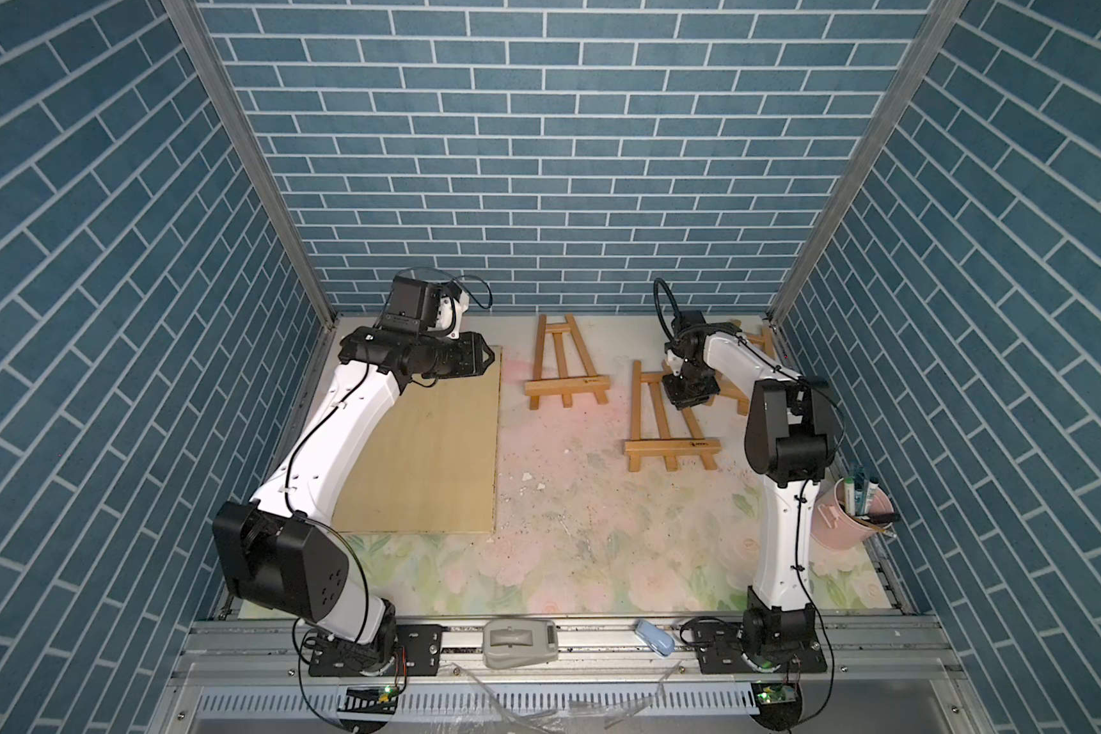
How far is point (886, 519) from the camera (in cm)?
78.5
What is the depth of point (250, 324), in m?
0.93
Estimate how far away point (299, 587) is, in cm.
42.4
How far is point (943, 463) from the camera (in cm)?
76.3
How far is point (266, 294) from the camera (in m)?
0.99
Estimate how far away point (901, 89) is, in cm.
82.6
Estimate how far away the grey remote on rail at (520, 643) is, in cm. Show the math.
Physical size ≈ 7.6 cm
Endpoints: (520, 619), (520, 667)
Size in pixels = 667 - 619 = 48 px
Focal length ≈ 470 px
Distance = focal length * physical size / size in pixels = 470 * 7.6 / 48 = 74.4 cm
